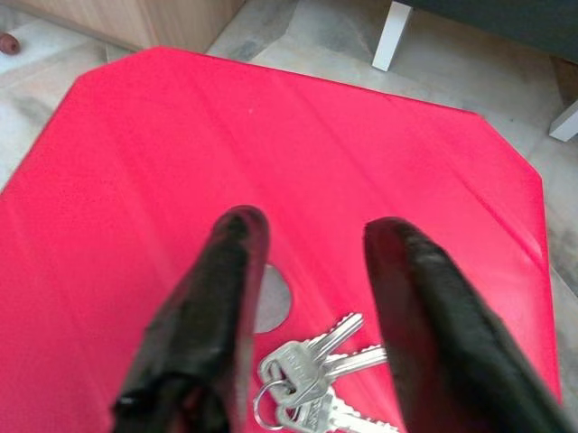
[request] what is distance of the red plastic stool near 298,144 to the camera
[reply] 7 inches
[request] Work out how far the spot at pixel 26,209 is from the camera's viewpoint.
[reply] 6 inches
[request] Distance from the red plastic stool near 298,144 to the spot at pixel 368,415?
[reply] 5 inches
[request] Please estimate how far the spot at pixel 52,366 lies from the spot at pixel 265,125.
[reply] 5 inches
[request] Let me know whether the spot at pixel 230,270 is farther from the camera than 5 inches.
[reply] no
